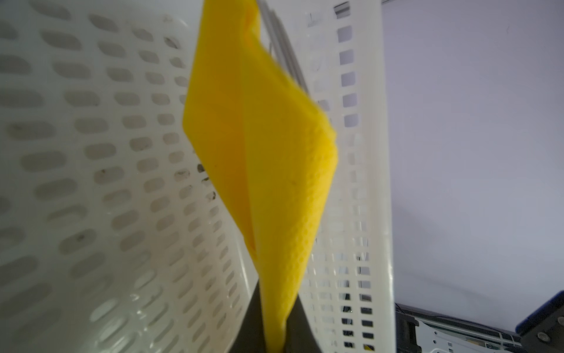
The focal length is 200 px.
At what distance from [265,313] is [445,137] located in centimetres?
73.0

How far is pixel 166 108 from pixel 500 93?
763 mm

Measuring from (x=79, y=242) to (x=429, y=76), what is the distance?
0.757m

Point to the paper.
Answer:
[275, 171]

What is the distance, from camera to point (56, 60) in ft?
0.247

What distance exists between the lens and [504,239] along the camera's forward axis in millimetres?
582

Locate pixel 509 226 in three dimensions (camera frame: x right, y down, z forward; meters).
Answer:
(0.669, 0.141, 0.570)

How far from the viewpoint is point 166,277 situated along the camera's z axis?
111 mm

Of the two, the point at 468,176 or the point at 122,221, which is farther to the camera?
the point at 468,176

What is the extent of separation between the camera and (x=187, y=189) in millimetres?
124

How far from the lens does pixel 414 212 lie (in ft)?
2.208

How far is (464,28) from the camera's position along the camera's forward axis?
0.505 meters

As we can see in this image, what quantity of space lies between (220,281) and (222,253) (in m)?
0.019

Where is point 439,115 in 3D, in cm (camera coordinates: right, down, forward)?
(47.1, -15.7, 57.4)

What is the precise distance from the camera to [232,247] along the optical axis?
15.9cm

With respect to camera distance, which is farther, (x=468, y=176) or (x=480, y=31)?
(x=468, y=176)

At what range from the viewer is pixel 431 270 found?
0.703m

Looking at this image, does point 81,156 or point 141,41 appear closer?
point 81,156
